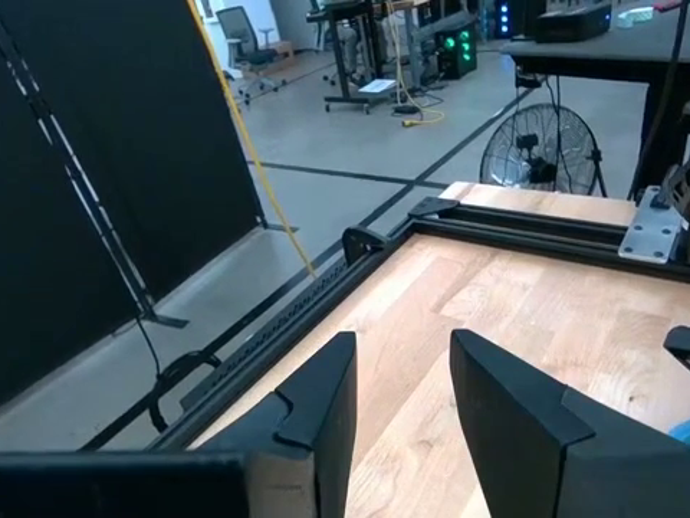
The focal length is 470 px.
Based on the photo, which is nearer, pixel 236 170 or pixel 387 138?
pixel 236 170

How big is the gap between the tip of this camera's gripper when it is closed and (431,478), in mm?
318

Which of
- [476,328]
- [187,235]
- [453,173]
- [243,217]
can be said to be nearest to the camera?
[476,328]

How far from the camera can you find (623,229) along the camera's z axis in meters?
0.580

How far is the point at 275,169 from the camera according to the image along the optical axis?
3.670 metres

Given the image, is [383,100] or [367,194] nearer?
[367,194]

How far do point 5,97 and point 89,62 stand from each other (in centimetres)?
34.3

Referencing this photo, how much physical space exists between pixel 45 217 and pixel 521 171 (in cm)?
195.4

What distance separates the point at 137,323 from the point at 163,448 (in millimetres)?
1954

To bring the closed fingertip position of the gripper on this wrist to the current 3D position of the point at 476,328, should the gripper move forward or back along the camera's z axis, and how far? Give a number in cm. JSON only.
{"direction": "forward", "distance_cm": 40.5}

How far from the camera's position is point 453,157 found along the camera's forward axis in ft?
10.266

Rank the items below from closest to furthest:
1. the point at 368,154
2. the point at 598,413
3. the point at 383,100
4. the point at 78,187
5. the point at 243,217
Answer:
the point at 598,413 < the point at 78,187 < the point at 243,217 < the point at 368,154 < the point at 383,100

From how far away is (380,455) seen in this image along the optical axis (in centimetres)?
40.6

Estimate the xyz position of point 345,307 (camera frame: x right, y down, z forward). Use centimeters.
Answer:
(0.1, 6.2, 59.5)

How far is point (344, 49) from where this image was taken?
4.692 meters

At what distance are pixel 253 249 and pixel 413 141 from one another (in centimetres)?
163.3

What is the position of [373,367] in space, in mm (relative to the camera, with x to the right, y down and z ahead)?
(30, 116, 497)

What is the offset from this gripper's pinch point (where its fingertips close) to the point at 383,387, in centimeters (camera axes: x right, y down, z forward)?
(2.6, 11.0, 36.2)

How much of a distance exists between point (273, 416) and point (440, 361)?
43.9 centimetres

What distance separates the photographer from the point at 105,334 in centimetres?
213.1

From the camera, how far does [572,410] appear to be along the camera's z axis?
65mm

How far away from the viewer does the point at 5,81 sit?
1.665 metres

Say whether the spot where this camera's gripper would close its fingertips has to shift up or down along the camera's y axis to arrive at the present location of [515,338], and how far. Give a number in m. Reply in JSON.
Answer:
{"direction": "down", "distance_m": 0.065}

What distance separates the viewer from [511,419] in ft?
0.237

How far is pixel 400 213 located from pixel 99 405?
5.630 ft

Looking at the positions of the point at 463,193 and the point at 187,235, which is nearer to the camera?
the point at 463,193

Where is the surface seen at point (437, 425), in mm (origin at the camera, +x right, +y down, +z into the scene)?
(85, 151, 419)
